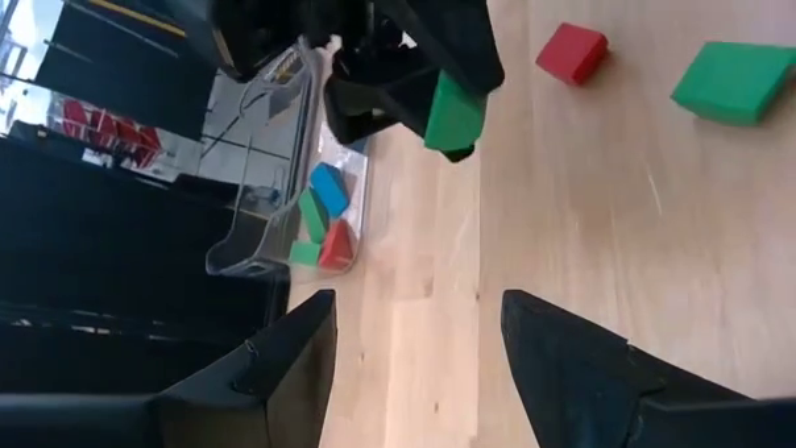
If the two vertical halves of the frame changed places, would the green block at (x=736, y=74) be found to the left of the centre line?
Yes

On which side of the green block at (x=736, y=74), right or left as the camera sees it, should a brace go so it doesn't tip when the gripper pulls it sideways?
Left

